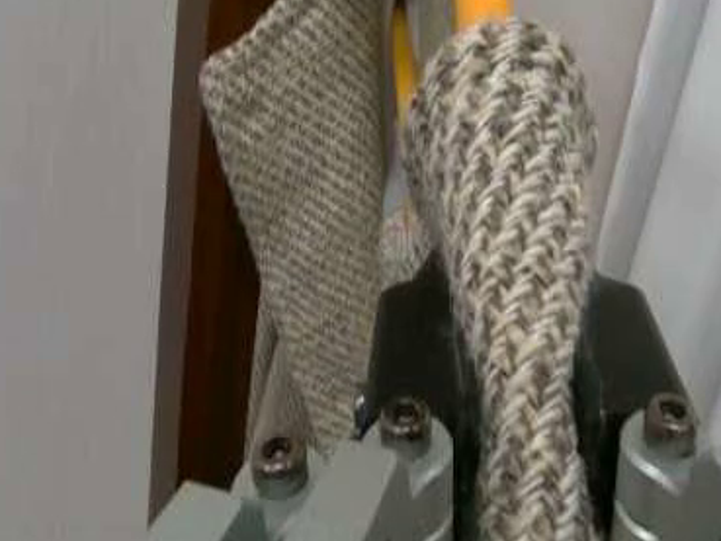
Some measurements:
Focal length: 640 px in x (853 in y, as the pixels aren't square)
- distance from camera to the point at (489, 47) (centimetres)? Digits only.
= 11.8
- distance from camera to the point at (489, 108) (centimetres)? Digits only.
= 11.4
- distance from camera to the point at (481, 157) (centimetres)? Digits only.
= 11.2
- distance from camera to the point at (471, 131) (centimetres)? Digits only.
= 11.4
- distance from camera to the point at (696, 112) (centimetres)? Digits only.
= 47.8
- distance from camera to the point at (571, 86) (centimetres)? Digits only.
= 11.7
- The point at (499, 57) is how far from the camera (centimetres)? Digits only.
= 11.7
